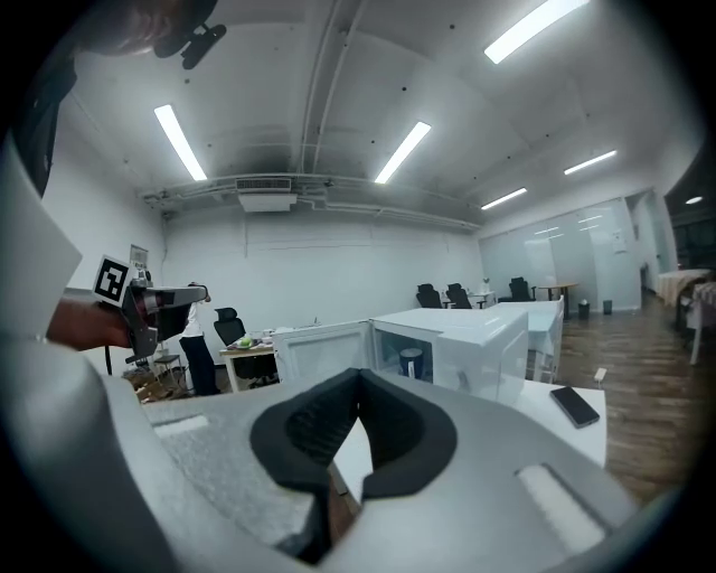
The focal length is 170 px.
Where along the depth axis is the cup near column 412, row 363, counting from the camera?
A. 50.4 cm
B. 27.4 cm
A

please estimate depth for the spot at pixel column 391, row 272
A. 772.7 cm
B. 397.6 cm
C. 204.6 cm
B

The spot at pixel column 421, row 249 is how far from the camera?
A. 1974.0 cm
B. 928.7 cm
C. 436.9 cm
C

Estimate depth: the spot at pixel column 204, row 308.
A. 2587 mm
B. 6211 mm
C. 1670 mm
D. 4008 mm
A

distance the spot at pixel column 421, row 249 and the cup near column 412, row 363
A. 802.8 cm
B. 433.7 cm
B

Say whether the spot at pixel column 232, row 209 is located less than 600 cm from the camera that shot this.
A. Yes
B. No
A

